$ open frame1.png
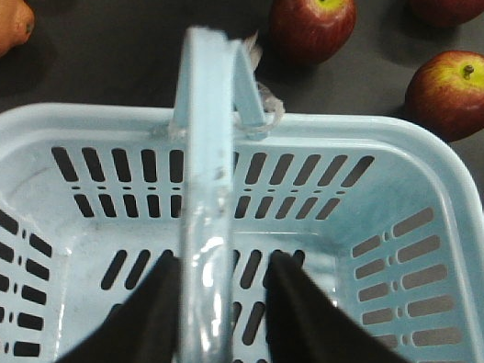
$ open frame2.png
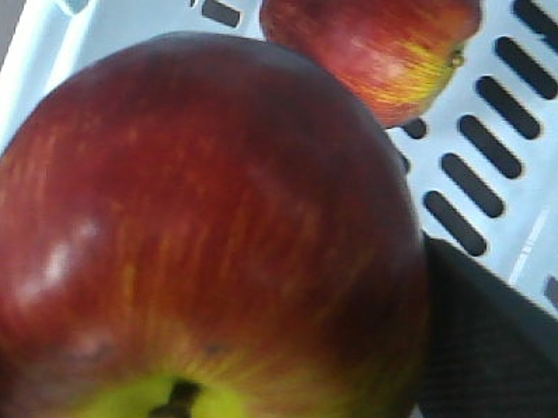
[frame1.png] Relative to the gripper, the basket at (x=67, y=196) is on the left.
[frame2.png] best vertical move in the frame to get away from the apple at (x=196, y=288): down
